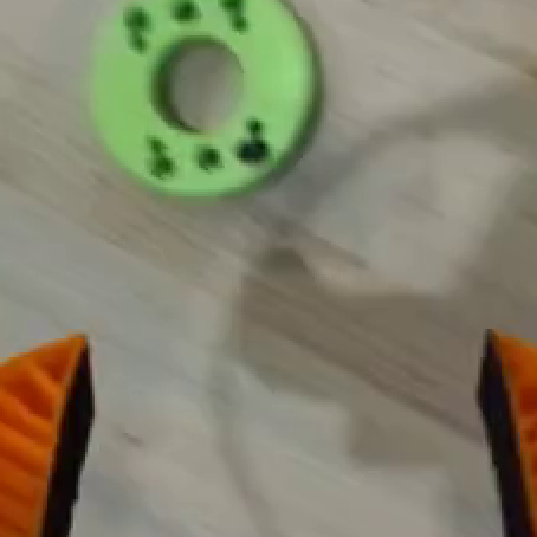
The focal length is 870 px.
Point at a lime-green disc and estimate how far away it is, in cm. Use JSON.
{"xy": [199, 5], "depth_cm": 32.8}
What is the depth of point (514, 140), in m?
0.335
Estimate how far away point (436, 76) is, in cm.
33.6
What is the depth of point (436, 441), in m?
0.361
